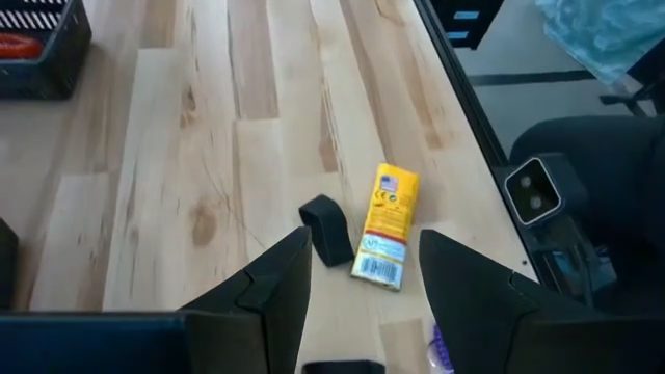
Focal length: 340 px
### Euclidean distance, fingertips → the yellow box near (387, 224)?
A) 145 mm B) 66 mm
A

### you're the gripper. is the small black clip less than 60 mm from your fingertips?
A) No B) Yes
A

